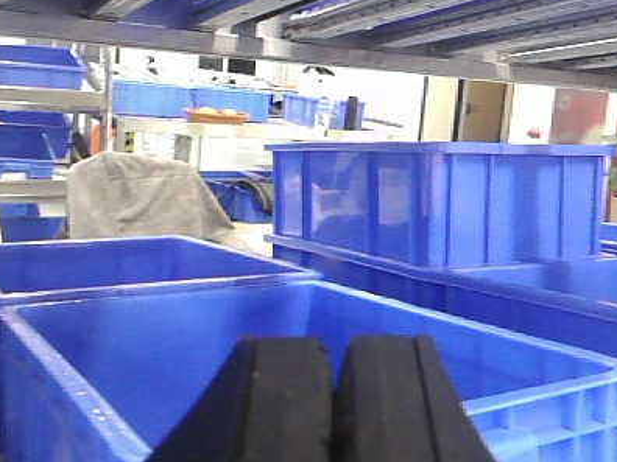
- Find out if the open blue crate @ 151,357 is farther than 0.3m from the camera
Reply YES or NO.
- YES
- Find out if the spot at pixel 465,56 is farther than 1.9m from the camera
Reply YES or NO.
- NO
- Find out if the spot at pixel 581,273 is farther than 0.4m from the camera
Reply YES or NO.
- YES
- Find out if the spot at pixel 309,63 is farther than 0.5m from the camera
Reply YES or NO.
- YES
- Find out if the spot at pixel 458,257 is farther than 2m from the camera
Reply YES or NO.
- NO
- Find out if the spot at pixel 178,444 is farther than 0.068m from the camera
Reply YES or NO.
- YES
